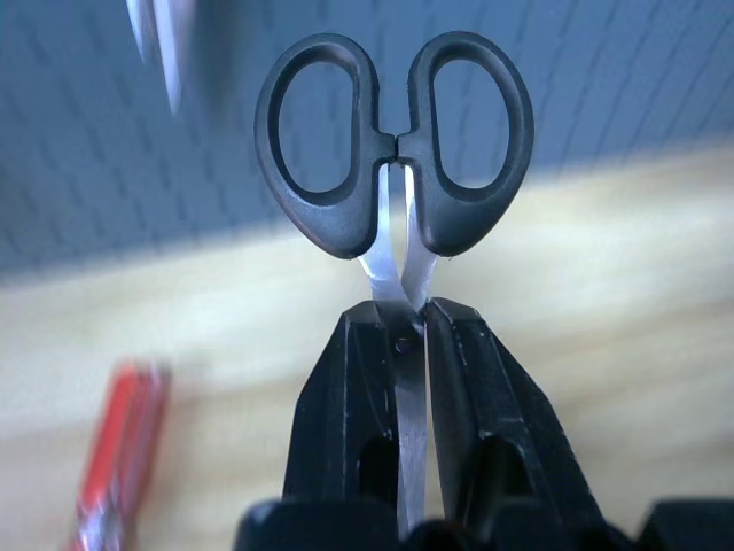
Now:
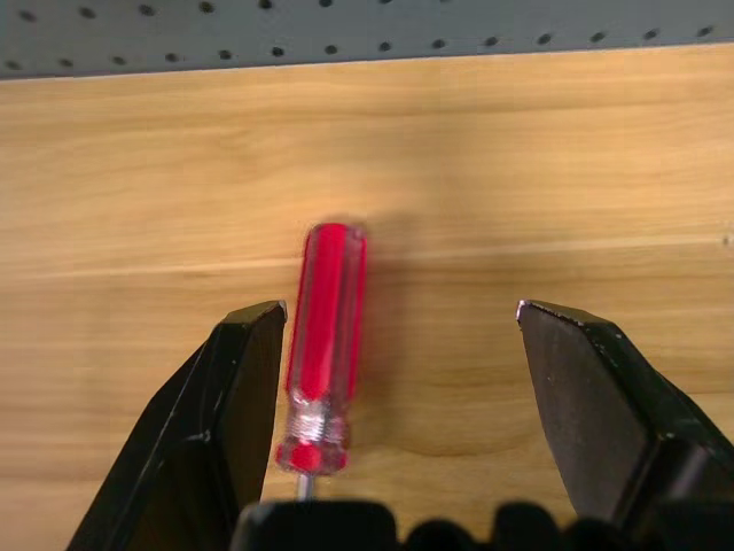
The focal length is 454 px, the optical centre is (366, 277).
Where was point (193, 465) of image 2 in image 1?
on the gripper
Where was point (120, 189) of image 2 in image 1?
[6, 375]
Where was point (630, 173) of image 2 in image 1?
hidden
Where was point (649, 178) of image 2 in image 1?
hidden
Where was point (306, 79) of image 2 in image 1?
[158, 279]
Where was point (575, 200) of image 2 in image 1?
hidden
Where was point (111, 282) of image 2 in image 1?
out of view
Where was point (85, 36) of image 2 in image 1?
out of view
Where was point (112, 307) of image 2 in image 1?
out of view
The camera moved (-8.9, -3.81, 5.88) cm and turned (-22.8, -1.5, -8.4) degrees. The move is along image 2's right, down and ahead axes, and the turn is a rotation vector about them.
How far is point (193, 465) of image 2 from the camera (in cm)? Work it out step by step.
Same point in image 1: it moves with the camera, so can't triangulate
Depth by eye ~ 6.3 cm
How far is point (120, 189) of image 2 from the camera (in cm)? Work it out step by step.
Same point in image 1: (6, 375)
Lens distortion: too large to triangulate
Depth by eye ~ 19.4 cm
